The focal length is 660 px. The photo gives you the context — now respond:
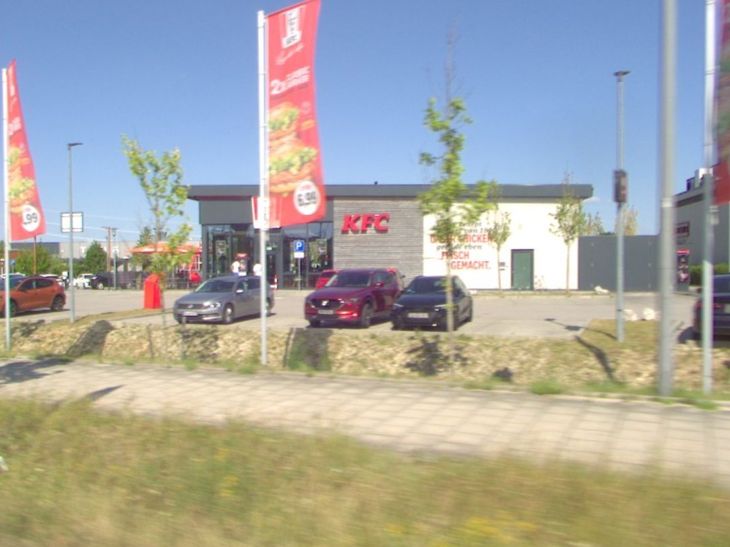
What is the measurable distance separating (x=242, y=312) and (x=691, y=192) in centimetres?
4483

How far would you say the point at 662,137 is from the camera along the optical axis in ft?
23.7

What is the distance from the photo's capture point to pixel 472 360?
15.3 metres

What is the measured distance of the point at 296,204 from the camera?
12602mm

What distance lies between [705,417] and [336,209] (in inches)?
1368

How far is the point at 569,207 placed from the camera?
34.2m

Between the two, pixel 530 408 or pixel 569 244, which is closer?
pixel 530 408

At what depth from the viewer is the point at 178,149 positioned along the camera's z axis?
14924 mm

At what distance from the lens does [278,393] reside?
789 centimetres

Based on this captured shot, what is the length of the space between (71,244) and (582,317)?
17257 millimetres

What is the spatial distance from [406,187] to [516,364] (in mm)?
25749

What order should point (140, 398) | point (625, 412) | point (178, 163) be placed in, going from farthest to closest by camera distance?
point (178, 163)
point (140, 398)
point (625, 412)

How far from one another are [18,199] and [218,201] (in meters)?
26.4

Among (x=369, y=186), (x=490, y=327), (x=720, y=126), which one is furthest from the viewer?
(x=369, y=186)

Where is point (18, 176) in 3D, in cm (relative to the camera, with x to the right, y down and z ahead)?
(-837, -226, 1532)

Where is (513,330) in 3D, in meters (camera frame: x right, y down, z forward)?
(4.01, 1.50, 18.61)

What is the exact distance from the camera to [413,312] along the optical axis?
1780 cm

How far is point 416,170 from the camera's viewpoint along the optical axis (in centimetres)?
1238

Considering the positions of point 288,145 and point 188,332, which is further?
point 188,332

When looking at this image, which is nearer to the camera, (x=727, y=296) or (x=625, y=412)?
(x=625, y=412)

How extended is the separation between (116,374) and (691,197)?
5408cm

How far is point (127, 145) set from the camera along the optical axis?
1513cm

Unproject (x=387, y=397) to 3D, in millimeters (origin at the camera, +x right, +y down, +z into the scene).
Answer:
(249, 1362, 7617)
